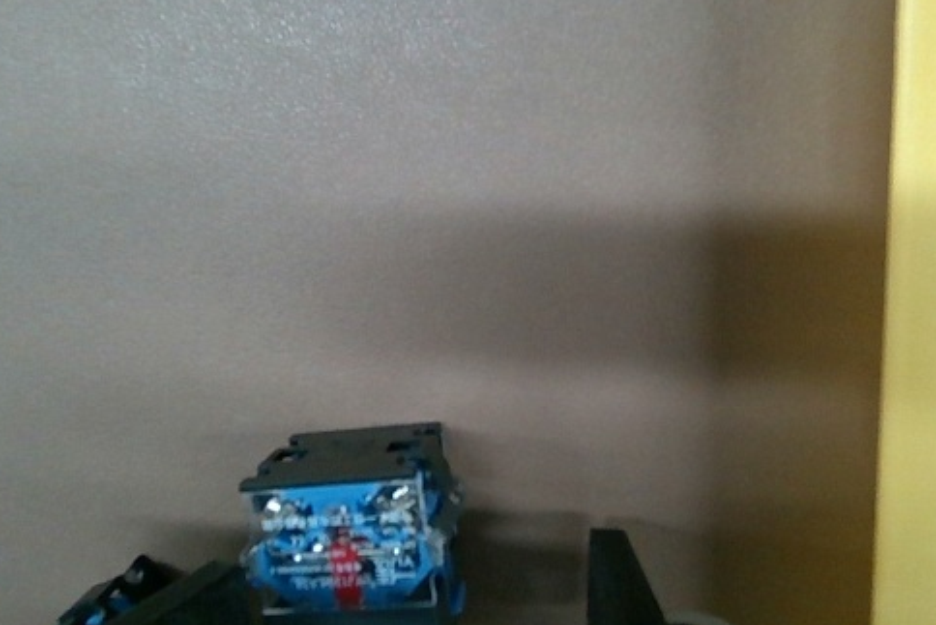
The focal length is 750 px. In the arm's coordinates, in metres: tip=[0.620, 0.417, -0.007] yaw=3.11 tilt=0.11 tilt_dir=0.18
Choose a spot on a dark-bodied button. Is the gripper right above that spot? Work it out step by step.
Dark-bodied button: pixel (352, 554)
Spot straight below the gripper: (421, 558)
Error right in the picture ≈ -0.007 m
Error up in the picture ≈ 0.016 m
Picture right, in the arm's axes = (cos(yaw), sin(yaw)) = (cos(3.11), sin(3.11)) = (-1.000, 0.032)
Picture up, in the arm's axes = (-sin(yaw), cos(yaw)) = (-0.032, -1.000)
Move = error right × picture right + error up × picture up = -0.007 × (-1.000, 0.032) + 0.016 × (-0.032, -1.000) = (0.006, -0.016) m
New position = tip + move = (0.620, 0.417) + (0.006, -0.016) = (0.626, 0.401) m
Distance to move = √(0.006² + (-0.016)²) = 0.017 m
Lined up (within 0.02 m)? 0.017 < 0.02, so yes
